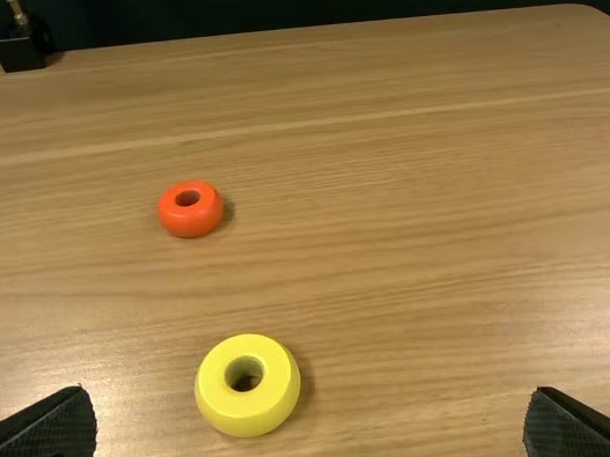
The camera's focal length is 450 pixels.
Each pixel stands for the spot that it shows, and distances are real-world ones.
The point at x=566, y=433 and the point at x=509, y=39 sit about 21.6 inches from each other.
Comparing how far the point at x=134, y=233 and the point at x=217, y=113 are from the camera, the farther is the point at x=217, y=113.
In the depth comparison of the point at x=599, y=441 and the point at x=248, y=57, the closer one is the point at x=599, y=441.
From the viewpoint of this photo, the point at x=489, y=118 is 15.7 inches away.
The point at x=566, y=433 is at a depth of 3.0 inches.
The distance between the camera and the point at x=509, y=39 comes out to 20.6 inches.
